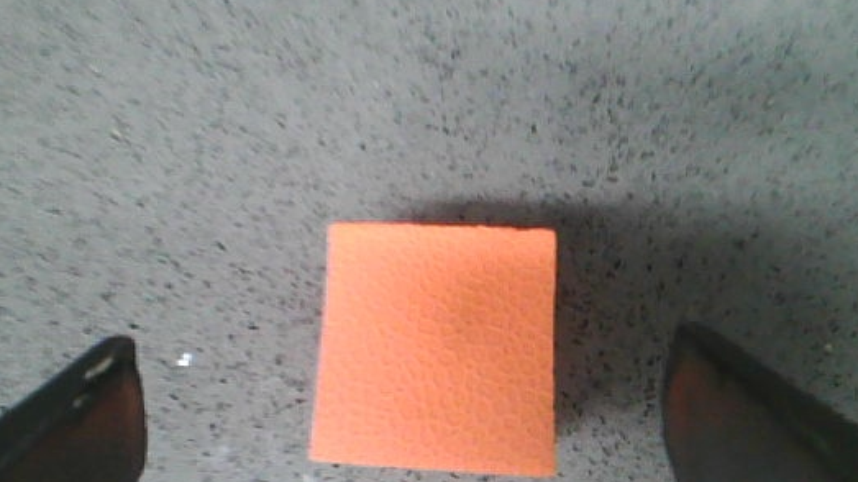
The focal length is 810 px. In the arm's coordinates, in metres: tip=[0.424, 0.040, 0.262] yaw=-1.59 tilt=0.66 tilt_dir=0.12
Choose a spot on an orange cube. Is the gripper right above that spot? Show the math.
Orange cube: at (437, 320)
Spot straight below the gripper: (456, 401)
Offset right in the image ≈ -0.004 m
Offset up in the image ≈ 0.020 m
Image right, in the arm's axes = (cos(yaw), sin(yaw)) = (cos(-1.59), sin(-1.59)) = (-0.019, -1.000)
Image up, in the arm's axes = (-sin(yaw), cos(yaw)) = (1.000, -0.019)
Move = offset right · image right + offset up · image up = -0.004 · (-0.019, -1.000) + 0.020 · (1.000, -0.019) = (0.020, 0.004) m
Target = tip + move = (0.424, 0.040) + (0.020, 0.004) = (0.444, 0.044) m
Distance to move = √(0.020² + 0.004²) = 0.02040 m
Lined up (within 0.02 m)? 0.02040 ≥ 0.02, so no
